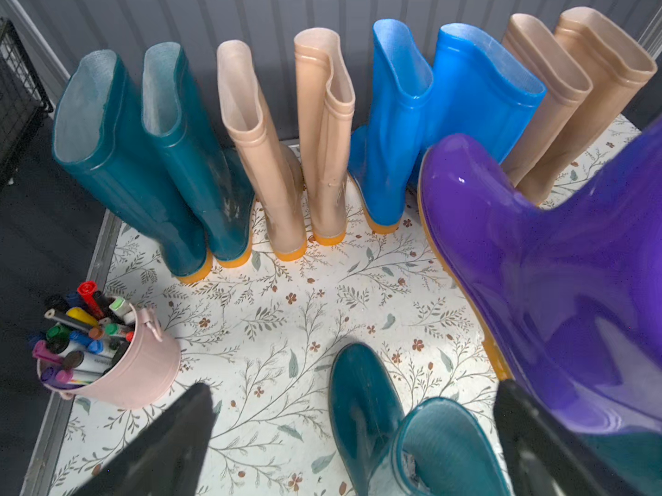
If you ran a tape measure from the lens to each object, which of the wall-side beige boot @ <269, 160> or the glossy dark teal rubber boot @ <423, 454> would give the larger reading?
the wall-side beige boot
To start with the rightmost of the two items in the image, which should the arm pick up, the glossy dark teal rubber boot @ <423, 454> or the wall-side beige boot @ <269, 160>?
the glossy dark teal rubber boot
From the camera's view, to catch the glossy dark teal rubber boot @ <423, 454> before it topples sideways into the wall-side beige boot @ <269, 160>, put the support on its right or left side?
left
